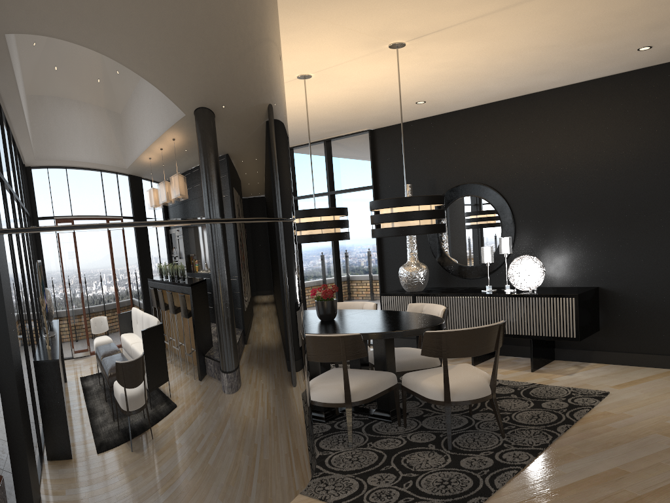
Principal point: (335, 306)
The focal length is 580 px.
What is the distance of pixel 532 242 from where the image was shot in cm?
605

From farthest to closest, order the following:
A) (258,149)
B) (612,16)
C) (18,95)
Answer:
(612,16) → (258,149) → (18,95)

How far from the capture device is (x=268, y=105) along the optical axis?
1173 mm

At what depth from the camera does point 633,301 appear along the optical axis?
5.49 meters

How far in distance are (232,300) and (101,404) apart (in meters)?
0.29

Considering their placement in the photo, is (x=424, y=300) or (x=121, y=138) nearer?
(x=121, y=138)

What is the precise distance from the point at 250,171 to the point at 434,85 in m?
4.59

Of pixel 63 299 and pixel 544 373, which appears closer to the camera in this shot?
pixel 63 299

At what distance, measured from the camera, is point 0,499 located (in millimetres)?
880

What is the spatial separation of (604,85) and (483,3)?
2.60 m

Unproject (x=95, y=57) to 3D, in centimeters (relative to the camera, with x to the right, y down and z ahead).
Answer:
(-37, -38, 89)

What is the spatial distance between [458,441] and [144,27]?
3459mm

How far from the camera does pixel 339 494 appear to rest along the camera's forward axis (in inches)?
127

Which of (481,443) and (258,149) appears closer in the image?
(258,149)

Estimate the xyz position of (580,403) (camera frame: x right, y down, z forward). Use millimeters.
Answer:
(1910, 754, 4503)

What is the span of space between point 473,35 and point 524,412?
108 inches

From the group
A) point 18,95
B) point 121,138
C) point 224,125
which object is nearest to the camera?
point 18,95

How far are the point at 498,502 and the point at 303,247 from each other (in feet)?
18.5

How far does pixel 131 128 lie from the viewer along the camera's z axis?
0.92 metres

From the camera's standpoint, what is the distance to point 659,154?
5182 mm

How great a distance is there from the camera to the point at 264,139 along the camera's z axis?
1153mm

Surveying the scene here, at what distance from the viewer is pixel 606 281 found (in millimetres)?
5625

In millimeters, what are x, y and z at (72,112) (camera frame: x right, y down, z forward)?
(-398, -294, 875)
